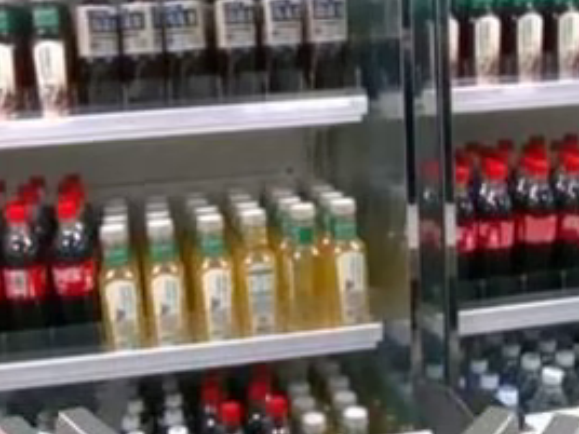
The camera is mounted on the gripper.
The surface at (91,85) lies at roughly one hundred four centimetres from the camera.
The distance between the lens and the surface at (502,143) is one hundred forty-four centimetres.
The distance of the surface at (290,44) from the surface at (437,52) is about twenty-three centimetres.
